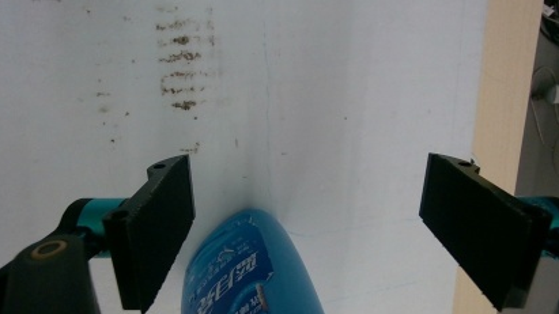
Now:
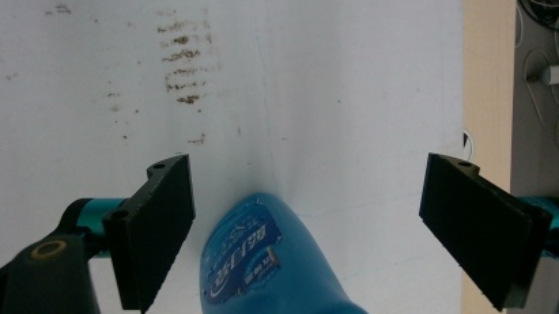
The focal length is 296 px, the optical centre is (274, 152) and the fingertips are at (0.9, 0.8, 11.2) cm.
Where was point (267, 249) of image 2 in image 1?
[256, 286]
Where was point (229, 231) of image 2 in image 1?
[217, 252]
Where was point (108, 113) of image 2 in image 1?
[95, 114]
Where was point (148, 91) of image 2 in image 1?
[141, 93]
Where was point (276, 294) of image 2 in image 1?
out of view
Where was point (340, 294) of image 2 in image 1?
out of view
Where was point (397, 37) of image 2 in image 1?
[413, 55]
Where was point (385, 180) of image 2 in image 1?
[386, 202]
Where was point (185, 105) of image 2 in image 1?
[180, 111]
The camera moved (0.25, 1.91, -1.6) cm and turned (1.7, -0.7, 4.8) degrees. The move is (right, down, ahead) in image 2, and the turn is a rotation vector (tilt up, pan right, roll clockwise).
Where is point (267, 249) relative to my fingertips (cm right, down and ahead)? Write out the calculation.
Same point in image 1: (256, 286)
Lens distortion: small
With the camera's turn undone = (256, 286) rotated by (-1.7, 0.7, -4.8) degrees = (271, 298)
Parallax in y = 298 - 249 = 49 px
Pixels from centre = 298 - 152 = 146 px
Depth = (focal length * move down - pixels from centre * move ahead) / parallax = (296 * 1.91 - 146 * (-1.6)) / 49 = (565.36 - (-233.6)) / 49 = 798.96 / 49 = 16.3 cm
Right of the camera = (x - centre x) * depth / focal length = (267 - 274) * 16.3 / 296 = -0.4 cm
Down from the camera = (y - centre y) * depth / focal length = (249 - 152) * 16.3 / 296 = 5.3 cm
From the fingertips = (right, down, depth) - fingertips = (-0.4, 5.3, 16.3) - (0.9, 0.8, 11.2) = (-1.3, 4.5, 5.1) cm
If I closed now, would that point be between the fingertips? no
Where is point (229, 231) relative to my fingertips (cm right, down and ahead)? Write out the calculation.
Same point in image 1: (217, 252)
Lens distortion: small
With the camera's turn undone = (217, 252) rotated by (-1.7, 0.7, -4.8) degrees = (229, 266)
Parallax in y = 266 - 231 = 35 px
Pixels from centre = 266 - 152 = 114 px
Depth = (focal length * move down - pixels from centre * move ahead) / parallax = (296 * 1.91 - 114 * (-1.6)) / 35 = (565.36 - (-182.4)) / 35 = 747.76 / 35 = 21.4 cm
Right of the camera = (x - centre x) * depth / focal length = (229 - 274) * 21.4 / 296 = -3.3 cm
Down from the camera = (y - centre y) * depth / focal length = (231 - 152) * 21.4 / 296 = 5.7 cm
From the fingertips = (right, down, depth) - fingertips = (-3.3, 5.7, 21.4) - (0.9, 0.8, 11.2) = (-4.2, 4.9, 10.2) cm
If I closed now, would that point be between the fingertips? no
